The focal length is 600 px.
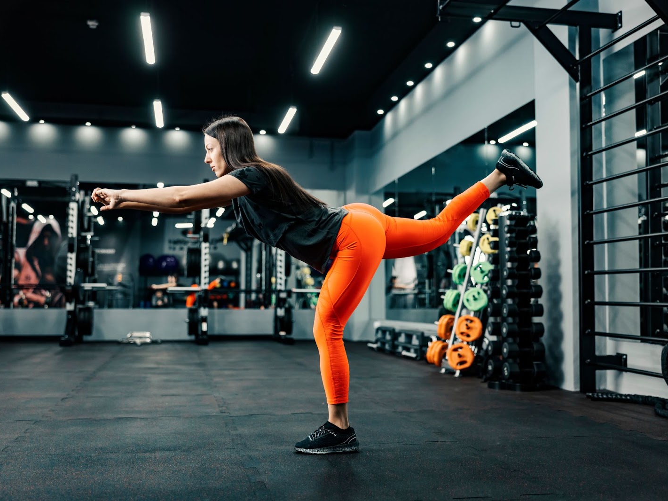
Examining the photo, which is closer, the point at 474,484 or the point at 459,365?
the point at 474,484

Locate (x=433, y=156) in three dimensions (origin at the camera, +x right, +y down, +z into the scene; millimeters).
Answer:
(1156, -1093, 7062)

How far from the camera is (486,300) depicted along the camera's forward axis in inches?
191

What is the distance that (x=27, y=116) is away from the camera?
8140mm

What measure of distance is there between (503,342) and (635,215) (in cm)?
128

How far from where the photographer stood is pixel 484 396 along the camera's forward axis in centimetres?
383

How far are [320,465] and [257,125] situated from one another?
7995mm

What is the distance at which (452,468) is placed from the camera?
2045mm

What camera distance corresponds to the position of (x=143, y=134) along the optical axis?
9.60 meters

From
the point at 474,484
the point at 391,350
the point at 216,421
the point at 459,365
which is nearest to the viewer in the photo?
the point at 474,484

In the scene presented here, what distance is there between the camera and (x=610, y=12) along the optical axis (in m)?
4.14

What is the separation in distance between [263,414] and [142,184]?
7181 millimetres

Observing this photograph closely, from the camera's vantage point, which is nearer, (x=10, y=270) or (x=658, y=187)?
(x=658, y=187)

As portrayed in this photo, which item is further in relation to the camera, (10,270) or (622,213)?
(10,270)

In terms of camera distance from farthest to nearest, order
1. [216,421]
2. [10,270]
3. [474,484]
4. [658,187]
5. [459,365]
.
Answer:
[10,270] > [459,365] > [658,187] > [216,421] > [474,484]

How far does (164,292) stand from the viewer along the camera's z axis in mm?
10207

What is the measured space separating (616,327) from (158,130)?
7.67 metres

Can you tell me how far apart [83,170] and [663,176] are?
8.07 metres

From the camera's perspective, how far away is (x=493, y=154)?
19.1ft

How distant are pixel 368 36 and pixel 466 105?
1337 mm

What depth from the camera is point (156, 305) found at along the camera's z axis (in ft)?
32.5

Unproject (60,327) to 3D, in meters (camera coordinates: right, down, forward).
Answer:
(-4.23, 1.19, 9.31)

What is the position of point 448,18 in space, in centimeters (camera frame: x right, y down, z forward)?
(82, -167, 436)
